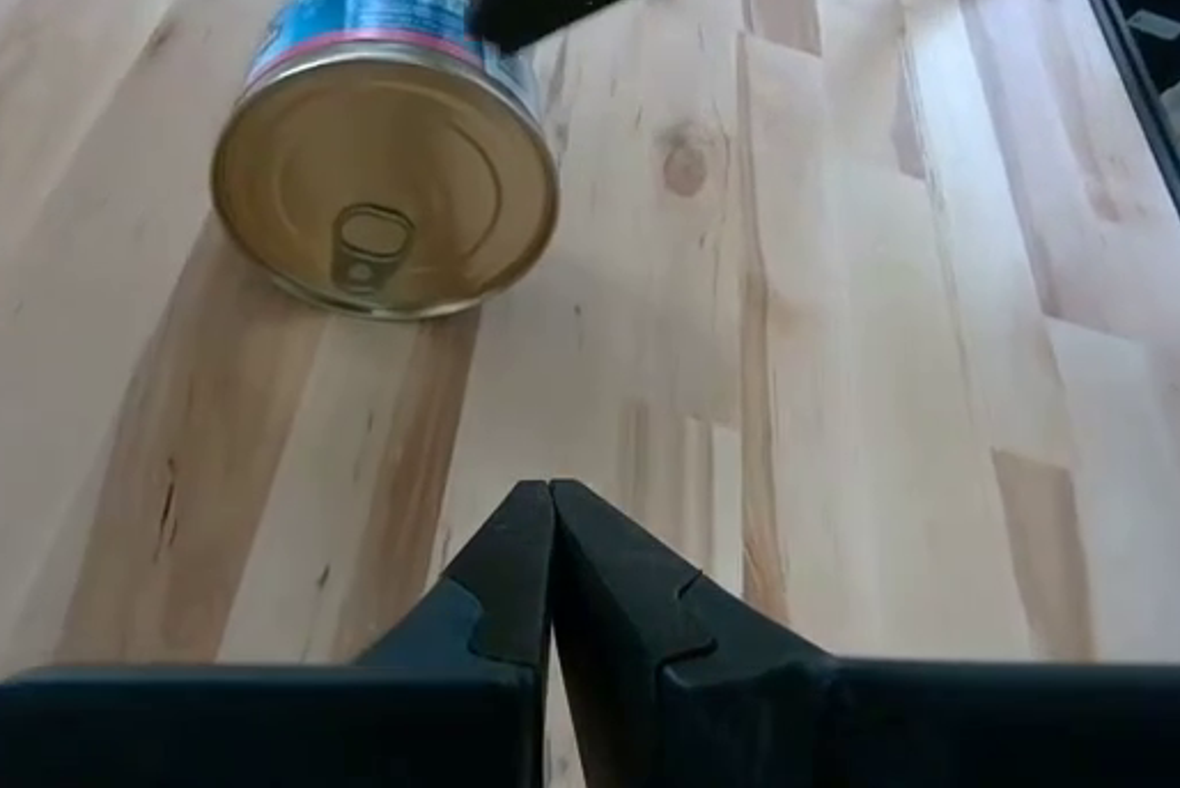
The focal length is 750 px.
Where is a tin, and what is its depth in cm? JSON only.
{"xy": [382, 161], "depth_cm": 17.8}
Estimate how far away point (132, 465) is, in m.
0.19
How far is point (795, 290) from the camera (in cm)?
26.9
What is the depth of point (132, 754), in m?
0.04
